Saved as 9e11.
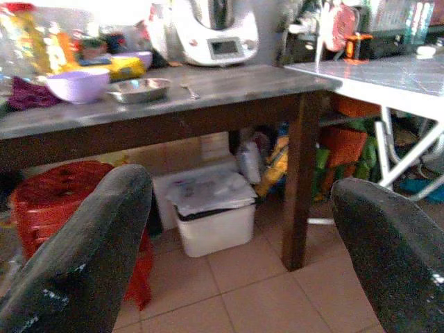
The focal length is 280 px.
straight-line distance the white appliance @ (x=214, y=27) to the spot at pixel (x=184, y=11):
0.122 metres
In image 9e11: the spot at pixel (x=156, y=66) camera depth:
1.070 metres
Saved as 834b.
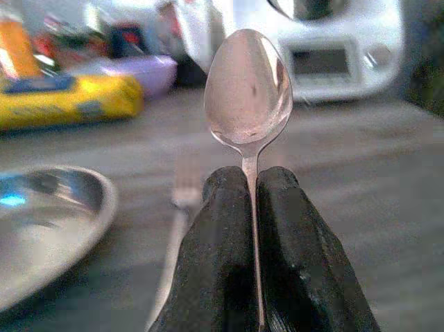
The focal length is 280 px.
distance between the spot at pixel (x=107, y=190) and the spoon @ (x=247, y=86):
0.137 metres
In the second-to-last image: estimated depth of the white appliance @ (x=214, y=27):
0.978 metres
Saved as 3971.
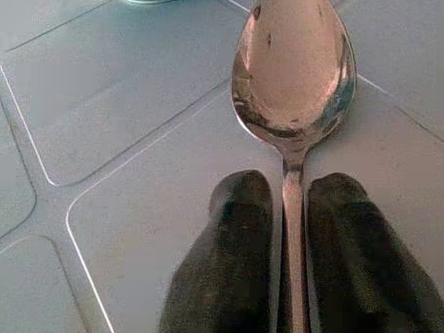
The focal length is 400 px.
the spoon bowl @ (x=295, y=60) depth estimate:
0.128 metres
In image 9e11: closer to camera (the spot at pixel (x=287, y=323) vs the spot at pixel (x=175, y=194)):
the spot at pixel (x=287, y=323)
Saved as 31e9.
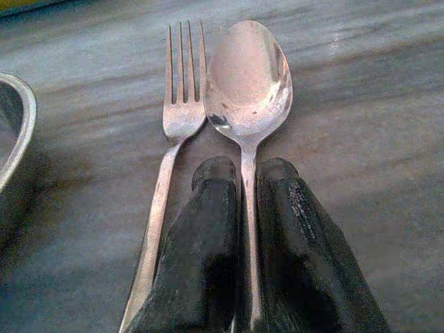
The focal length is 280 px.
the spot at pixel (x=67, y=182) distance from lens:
0.113 metres
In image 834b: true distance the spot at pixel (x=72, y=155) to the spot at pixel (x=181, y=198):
0.177 metres
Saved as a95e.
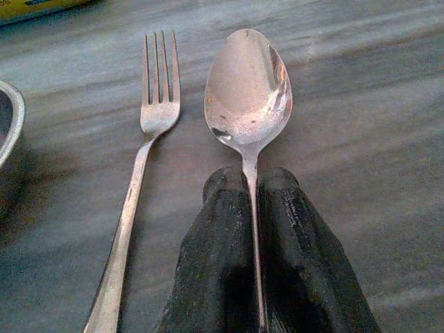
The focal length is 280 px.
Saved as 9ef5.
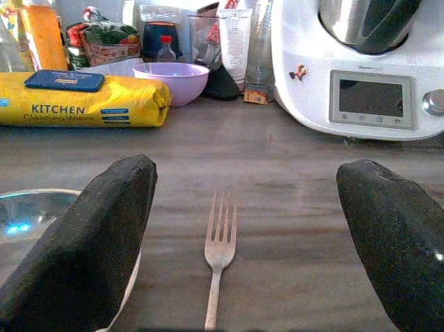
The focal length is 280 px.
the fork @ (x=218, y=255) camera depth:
0.198 metres
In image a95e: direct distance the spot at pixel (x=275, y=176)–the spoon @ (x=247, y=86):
0.053 metres
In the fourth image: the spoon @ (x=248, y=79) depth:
0.129 metres
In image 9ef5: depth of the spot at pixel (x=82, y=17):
0.583 metres
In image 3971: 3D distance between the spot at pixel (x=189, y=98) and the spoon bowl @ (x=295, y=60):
0.040 metres
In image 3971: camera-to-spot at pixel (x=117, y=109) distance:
0.150 metres
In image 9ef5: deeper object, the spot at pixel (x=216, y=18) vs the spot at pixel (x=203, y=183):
the spot at pixel (x=216, y=18)
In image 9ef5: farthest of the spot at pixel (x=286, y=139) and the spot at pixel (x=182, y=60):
the spot at pixel (x=182, y=60)
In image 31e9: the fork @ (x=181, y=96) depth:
0.131 metres
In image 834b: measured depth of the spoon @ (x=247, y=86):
0.125 metres
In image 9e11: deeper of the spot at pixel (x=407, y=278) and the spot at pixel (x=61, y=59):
the spot at pixel (x=61, y=59)
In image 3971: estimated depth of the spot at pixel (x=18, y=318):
0.103 metres
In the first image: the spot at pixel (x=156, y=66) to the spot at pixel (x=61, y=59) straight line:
0.315 metres
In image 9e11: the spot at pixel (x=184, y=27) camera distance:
0.964 metres
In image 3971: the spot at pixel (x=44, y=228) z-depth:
0.120 metres
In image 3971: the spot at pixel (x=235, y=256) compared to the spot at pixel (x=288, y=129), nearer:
the spot at pixel (x=235, y=256)
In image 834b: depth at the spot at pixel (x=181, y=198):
0.239 metres
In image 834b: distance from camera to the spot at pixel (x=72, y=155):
0.334 metres
